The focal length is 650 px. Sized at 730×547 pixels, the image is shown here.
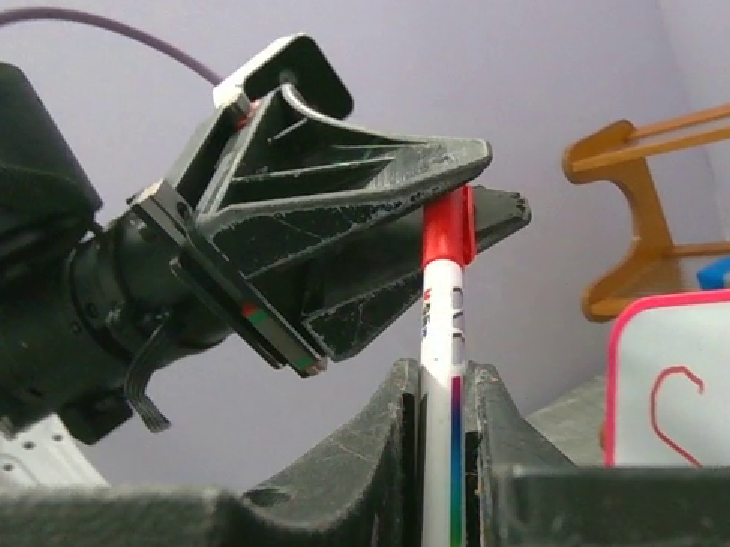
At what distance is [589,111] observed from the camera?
80.9cm

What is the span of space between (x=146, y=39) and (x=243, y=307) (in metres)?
0.569

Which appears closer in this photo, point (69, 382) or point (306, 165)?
point (306, 165)

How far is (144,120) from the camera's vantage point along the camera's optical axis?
27.63 inches

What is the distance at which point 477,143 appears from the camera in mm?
178

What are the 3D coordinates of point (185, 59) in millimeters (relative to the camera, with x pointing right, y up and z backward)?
(-177, 216, -706)

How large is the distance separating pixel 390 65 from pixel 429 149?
1.987ft

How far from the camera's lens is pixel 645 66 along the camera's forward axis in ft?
2.687

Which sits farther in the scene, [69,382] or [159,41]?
[159,41]

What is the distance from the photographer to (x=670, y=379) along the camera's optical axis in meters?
0.287

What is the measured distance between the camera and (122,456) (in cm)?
74.1

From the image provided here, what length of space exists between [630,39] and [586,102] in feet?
0.345

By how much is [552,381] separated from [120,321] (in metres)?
0.686

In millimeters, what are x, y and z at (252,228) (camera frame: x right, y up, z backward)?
(-30, 12, -189)

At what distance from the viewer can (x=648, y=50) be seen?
32.23 inches

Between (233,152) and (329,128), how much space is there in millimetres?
34

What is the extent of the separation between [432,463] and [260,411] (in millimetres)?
663

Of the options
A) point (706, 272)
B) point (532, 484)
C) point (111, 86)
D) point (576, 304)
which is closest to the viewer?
point (532, 484)

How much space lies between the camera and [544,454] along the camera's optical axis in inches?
3.43

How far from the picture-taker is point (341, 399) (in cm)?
77.9

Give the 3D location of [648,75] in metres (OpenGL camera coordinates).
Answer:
(0.375, 0.264, -0.822)

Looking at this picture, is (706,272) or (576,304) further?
(576,304)

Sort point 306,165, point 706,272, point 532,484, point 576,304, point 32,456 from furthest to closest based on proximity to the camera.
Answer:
point 576,304, point 706,272, point 32,456, point 306,165, point 532,484
